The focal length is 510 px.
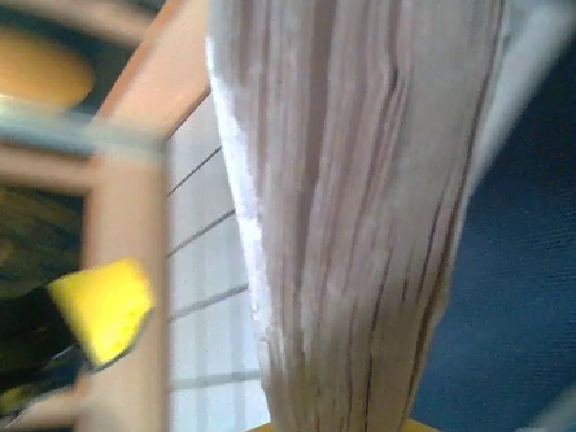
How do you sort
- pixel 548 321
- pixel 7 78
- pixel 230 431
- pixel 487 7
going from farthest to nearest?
pixel 7 78
pixel 230 431
pixel 548 321
pixel 487 7

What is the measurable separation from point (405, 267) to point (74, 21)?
0.68 metres

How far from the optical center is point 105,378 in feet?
2.50

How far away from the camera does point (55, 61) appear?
0.70 m

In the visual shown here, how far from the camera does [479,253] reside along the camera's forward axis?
0.26 metres

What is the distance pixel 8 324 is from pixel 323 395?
28.6 centimetres

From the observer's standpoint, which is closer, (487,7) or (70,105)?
(487,7)

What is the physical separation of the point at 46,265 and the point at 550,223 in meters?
0.72

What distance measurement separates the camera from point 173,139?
0.86 m

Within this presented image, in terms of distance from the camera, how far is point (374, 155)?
57 mm

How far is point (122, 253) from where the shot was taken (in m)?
0.83

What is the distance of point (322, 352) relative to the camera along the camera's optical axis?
0.06 m

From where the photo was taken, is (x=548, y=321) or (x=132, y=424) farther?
(x=132, y=424)

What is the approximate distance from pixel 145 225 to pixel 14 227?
0.19m

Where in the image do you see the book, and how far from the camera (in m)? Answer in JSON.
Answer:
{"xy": [348, 196], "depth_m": 0.057}

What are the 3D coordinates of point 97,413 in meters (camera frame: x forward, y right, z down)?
(0.740, -0.275, 0.286)

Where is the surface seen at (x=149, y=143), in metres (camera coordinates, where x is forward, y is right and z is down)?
(0.896, -0.233, -0.122)

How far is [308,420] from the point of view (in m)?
0.06
